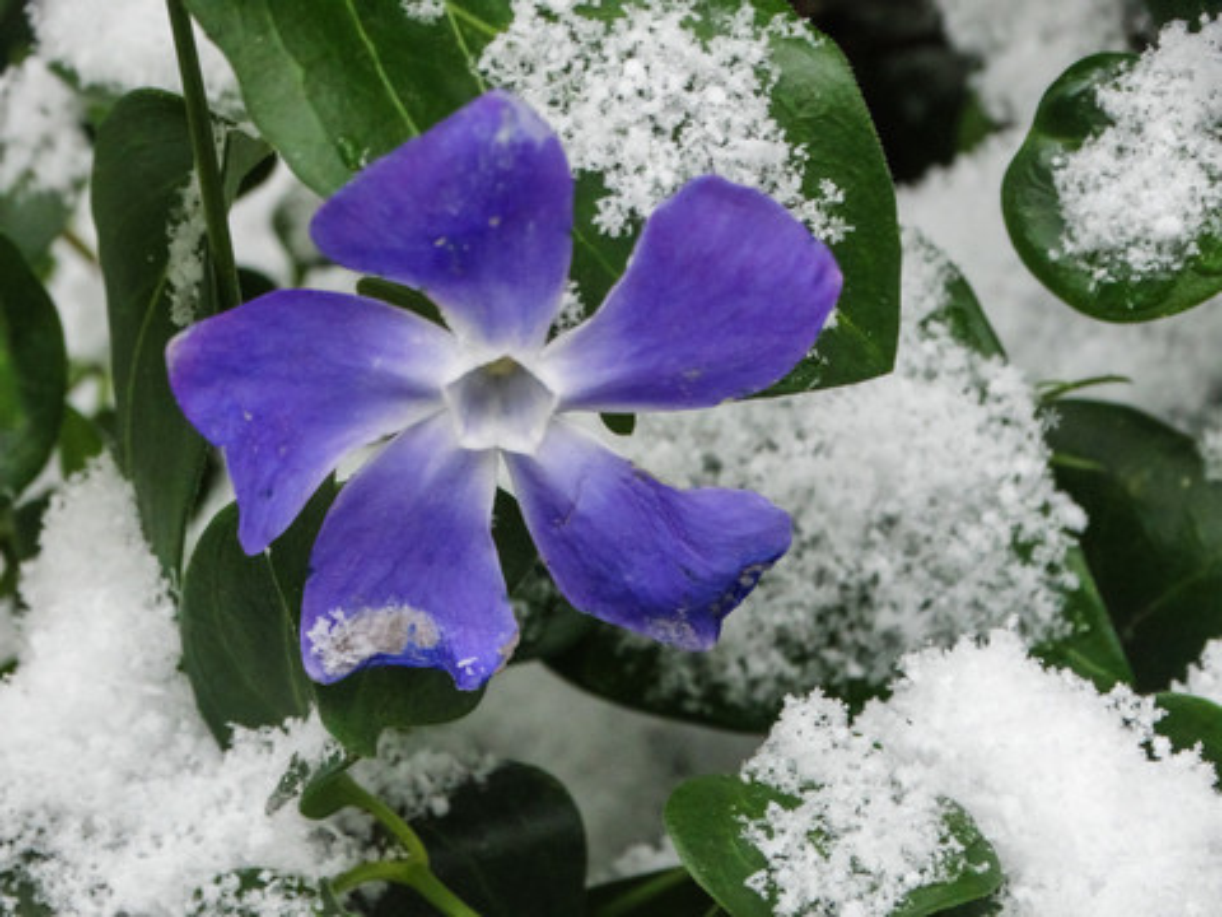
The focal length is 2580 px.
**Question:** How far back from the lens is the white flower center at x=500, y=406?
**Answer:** 0.17 metres

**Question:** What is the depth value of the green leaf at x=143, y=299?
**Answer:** 0.20 metres

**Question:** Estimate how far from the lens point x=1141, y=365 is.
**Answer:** 0.22 metres

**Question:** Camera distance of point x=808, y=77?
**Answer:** 0.17 metres

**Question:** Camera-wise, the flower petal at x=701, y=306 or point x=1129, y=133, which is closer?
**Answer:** the flower petal at x=701, y=306

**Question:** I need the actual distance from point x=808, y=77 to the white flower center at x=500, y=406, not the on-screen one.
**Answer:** 0.03 metres

